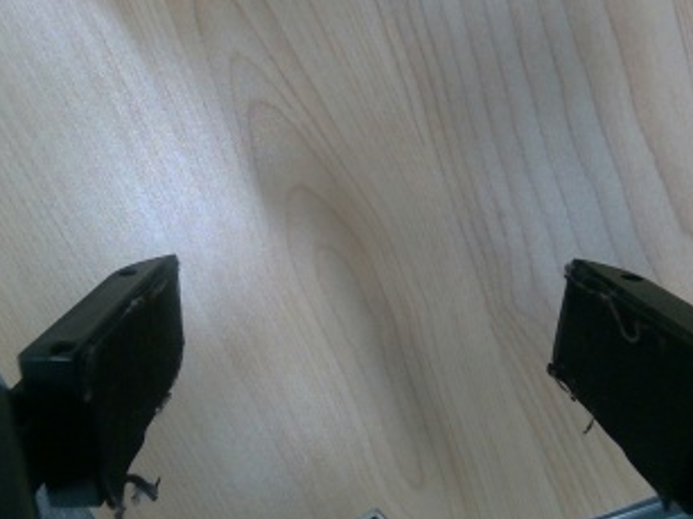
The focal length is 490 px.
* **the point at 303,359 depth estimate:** 0.177 m.
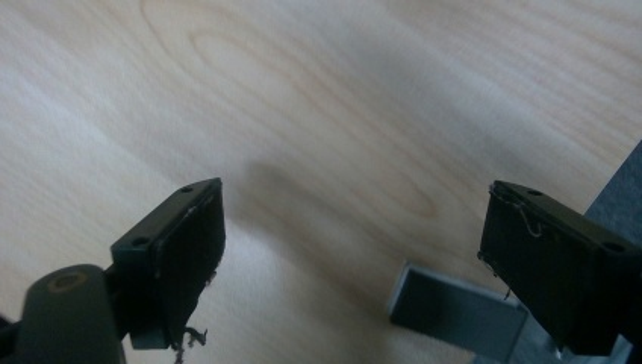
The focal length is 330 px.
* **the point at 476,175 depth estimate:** 0.115 m.
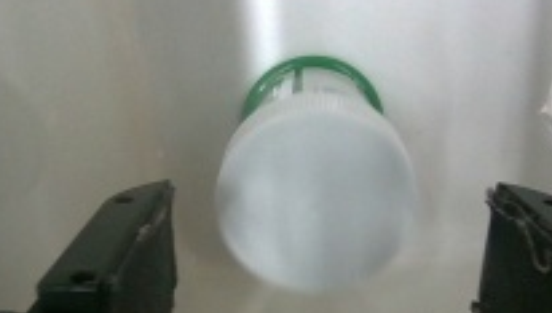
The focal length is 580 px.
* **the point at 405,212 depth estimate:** 0.118 m.
